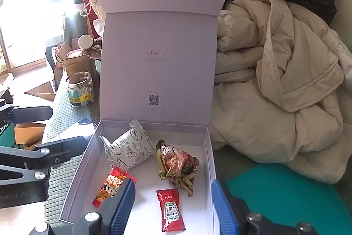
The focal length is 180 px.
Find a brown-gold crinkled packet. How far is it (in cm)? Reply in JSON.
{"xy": [177, 165], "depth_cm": 28.7}
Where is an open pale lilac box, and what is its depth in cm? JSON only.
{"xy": [211, 167], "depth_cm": 29.7}
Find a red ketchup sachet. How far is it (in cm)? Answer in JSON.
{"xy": [171, 211], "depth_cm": 27.4}
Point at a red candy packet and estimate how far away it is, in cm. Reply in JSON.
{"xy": [108, 189], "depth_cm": 28.2}
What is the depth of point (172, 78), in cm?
32.7
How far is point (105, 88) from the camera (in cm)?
33.4
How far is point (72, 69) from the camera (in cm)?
45.0
